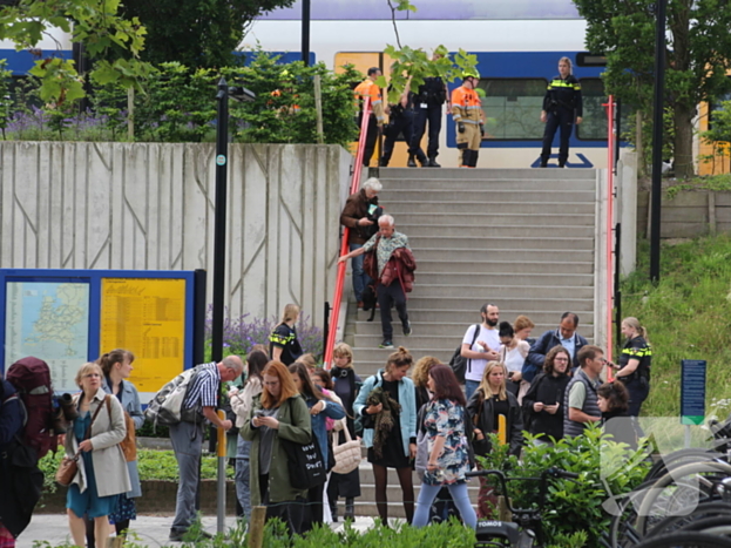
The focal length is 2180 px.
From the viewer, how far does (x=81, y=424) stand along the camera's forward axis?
51.5 feet

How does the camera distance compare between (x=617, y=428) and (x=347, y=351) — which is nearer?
(x=617, y=428)

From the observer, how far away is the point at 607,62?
119 ft

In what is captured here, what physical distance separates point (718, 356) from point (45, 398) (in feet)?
45.7

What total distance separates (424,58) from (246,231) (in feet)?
41.5

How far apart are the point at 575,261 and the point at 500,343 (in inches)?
280

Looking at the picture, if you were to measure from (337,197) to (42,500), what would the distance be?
9.87 m

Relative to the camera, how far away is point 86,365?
15702 millimetres

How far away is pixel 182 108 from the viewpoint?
3153 centimetres

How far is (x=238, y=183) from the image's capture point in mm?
30319

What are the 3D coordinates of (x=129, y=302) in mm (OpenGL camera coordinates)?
(-2209, -264, -20445)

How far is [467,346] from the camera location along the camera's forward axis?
23.0 metres

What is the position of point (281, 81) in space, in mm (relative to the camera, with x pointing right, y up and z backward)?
(-1200, 2734, -31004)

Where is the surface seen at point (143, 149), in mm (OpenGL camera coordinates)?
(-3113, 1746, -30636)

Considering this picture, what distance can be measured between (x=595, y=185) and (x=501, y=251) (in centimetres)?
274

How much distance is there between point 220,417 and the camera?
1793 centimetres

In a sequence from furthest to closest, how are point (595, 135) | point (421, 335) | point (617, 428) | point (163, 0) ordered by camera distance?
point (595, 135) → point (163, 0) → point (421, 335) → point (617, 428)

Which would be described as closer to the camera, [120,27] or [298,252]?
[120,27]

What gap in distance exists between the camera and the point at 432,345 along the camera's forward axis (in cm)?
2728

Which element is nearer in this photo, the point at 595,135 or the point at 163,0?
the point at 163,0

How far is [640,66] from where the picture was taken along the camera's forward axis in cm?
3561

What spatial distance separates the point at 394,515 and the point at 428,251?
9316mm

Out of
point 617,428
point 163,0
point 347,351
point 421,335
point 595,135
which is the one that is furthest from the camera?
point 595,135
